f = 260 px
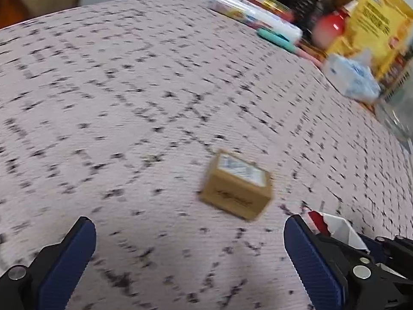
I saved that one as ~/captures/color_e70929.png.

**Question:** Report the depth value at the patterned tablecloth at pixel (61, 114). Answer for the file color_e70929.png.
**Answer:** 19.2 cm.

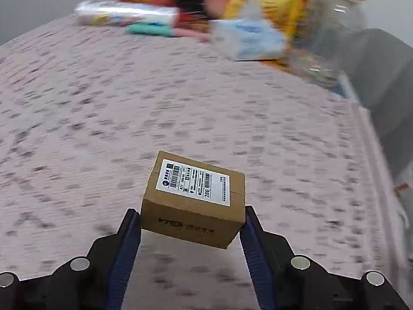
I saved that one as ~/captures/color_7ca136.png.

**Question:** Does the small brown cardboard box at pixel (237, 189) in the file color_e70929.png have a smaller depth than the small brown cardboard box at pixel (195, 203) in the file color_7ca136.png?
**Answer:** No.

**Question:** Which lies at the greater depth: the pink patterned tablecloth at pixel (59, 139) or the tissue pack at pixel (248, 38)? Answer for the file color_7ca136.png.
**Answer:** The tissue pack.

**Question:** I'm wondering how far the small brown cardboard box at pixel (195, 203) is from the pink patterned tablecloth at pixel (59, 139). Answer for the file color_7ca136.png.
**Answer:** 18.8 cm.

